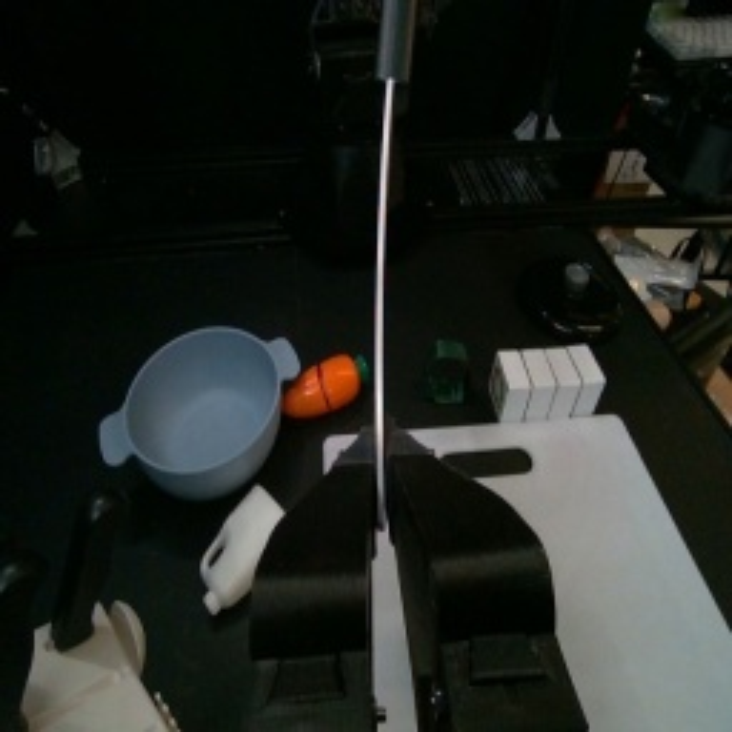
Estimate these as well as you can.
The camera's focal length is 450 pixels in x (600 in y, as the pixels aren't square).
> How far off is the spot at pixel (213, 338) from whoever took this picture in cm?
About 40.0 cm
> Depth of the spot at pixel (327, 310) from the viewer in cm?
About 49.6 cm
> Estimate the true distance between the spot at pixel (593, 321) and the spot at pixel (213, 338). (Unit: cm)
About 39.2 cm
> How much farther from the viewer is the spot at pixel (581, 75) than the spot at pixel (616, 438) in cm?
About 23.8 cm
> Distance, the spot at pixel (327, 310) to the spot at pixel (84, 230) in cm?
About 33.5 cm
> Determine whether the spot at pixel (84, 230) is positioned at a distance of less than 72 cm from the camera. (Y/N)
Y
